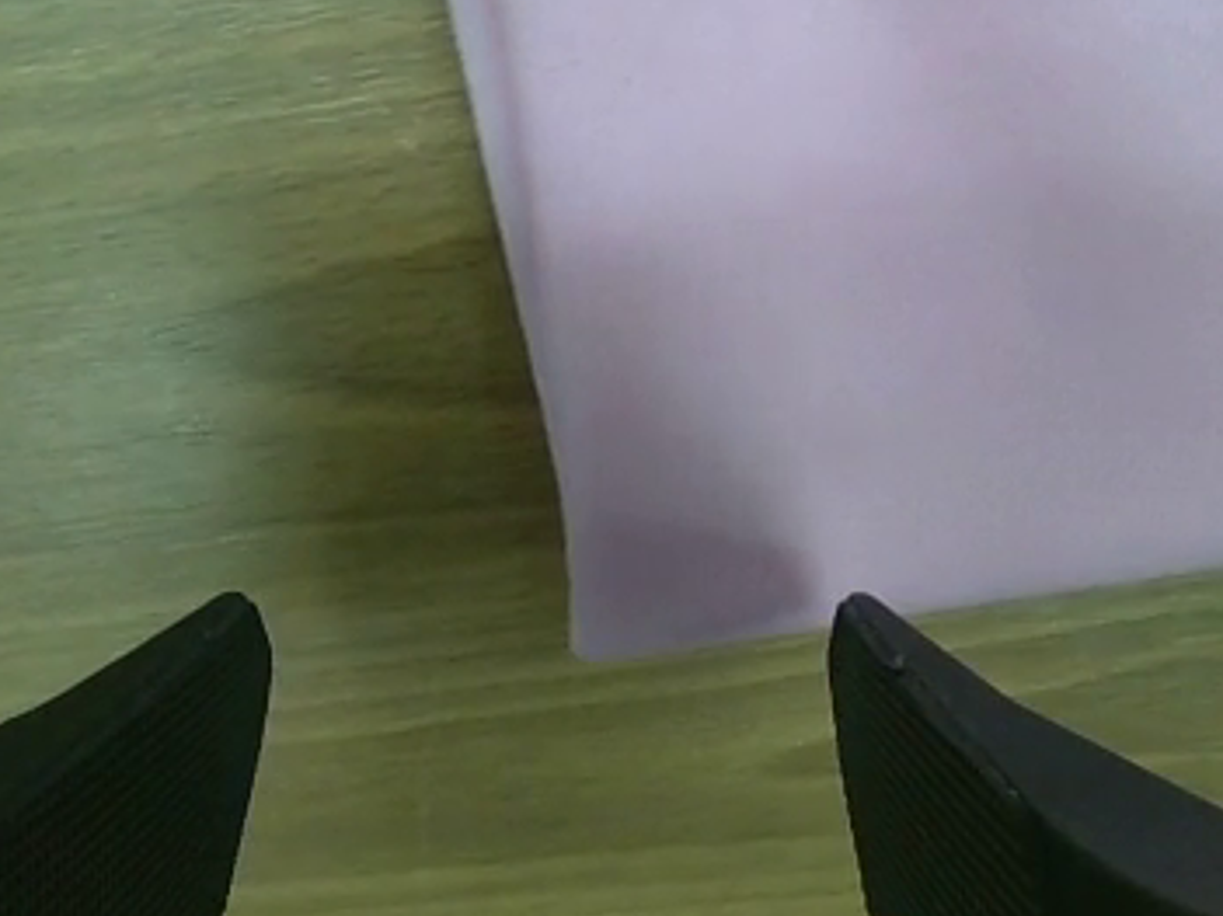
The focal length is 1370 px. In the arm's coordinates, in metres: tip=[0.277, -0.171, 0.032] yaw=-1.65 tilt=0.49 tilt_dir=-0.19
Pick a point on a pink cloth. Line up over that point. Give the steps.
Pink cloth: pixel (1088, 64)
Spot straight below the gripper: (537, 547)
Error right in the picture ≈ 0.059 m
Error up in the picture ≈ 0.057 m
Picture right, in the arm's axes = (cos(yaw), sin(yaw)) = (cos(-1.65), sin(-1.65)) = (-0.079, -0.997)
Picture up, in the arm's axes = (-sin(yaw), cos(yaw)) = (0.997, -0.079)
Move = error right × picture right + error up × picture up = 0.059 × (-0.079, -0.997) + 0.057 × (0.997, -0.079) = (0.052, -0.063) m
New position = tip + move = (0.277, -0.171) + (0.052, -0.063) = (0.329, -0.234) m
Length of the move = √(0.052² + (-0.063)²) = 0.082 m
Already lined up (within 0.02 m)? 0.082 ≥ 0.02, so no
